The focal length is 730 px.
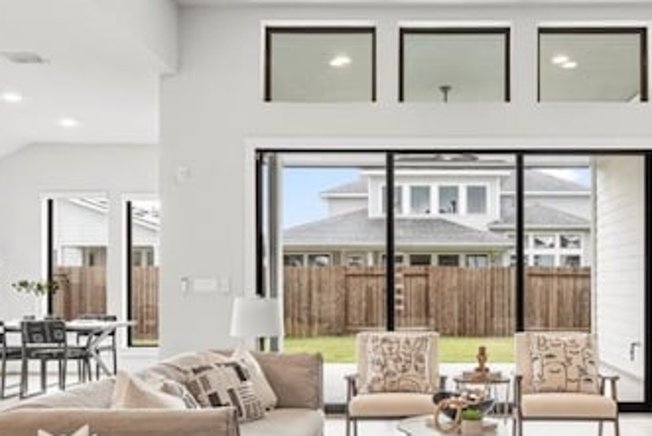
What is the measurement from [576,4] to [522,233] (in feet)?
6.67

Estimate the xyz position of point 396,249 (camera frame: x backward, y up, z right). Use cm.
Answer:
(-658, -29, 65)

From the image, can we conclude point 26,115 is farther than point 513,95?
Yes

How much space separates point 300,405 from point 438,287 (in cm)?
245

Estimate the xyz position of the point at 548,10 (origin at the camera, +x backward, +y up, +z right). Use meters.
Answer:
(-6.35, 1.81, 1.96)

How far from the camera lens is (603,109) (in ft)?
20.4

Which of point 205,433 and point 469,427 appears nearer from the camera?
point 205,433

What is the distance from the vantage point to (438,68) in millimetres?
6534

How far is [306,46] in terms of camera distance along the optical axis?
6.74 meters

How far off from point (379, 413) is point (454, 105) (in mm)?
2935

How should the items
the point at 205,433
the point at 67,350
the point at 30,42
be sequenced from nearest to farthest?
1. the point at 205,433
2. the point at 30,42
3. the point at 67,350

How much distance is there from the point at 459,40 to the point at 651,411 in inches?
146

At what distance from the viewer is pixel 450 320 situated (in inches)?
255

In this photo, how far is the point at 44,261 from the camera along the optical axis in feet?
33.3

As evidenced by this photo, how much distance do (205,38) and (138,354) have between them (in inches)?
192

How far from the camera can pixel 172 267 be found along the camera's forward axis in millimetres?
6550

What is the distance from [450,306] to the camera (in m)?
6.50

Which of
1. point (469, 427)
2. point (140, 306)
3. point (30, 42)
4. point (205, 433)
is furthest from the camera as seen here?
point (140, 306)

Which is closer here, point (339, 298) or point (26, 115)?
point (339, 298)

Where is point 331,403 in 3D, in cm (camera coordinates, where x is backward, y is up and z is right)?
(-660, -169, 6)

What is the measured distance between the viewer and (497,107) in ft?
20.8

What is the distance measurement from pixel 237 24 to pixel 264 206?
158 centimetres

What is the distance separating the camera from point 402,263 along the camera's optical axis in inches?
259
